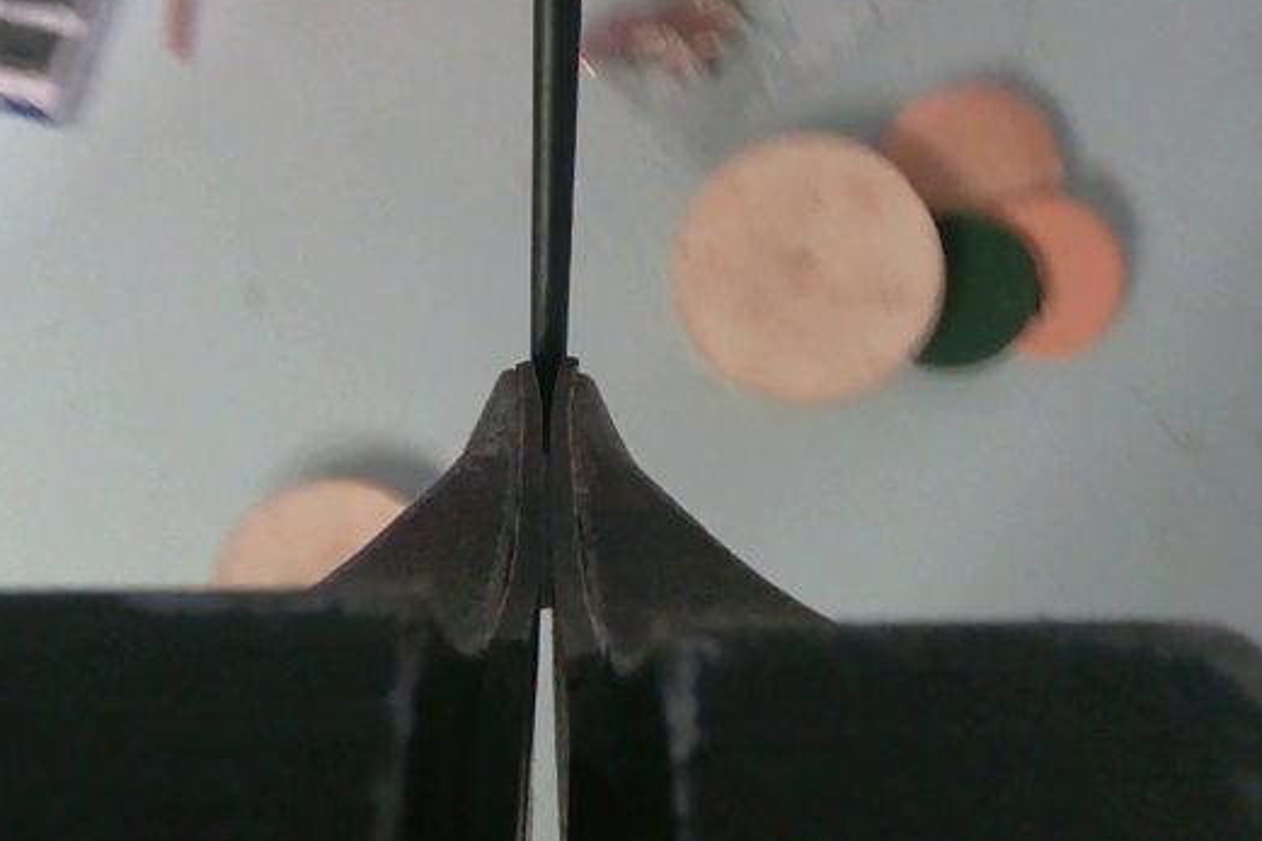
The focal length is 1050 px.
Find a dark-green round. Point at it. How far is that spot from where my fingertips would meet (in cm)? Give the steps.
Where the fingertips would meet: pixel (547, 393), depth ≈ 14.9 cm
Dark-green round: pixel (996, 279), depth ≈ 33.1 cm
Ahead = object depth − fingertip depth = 33.1 − 14.9 = 18.2 cm
Right of the fingertips ≈ 14.1 cm
Down from the fingertips ≈ -1.5 cm
Distance = √(ahead² + right² + down²) = √(18.2² + 14.1² + (-1.5)²) = 23.1 cm
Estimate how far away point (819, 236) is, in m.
0.343
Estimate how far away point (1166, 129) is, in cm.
34.8
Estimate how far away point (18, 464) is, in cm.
40.3
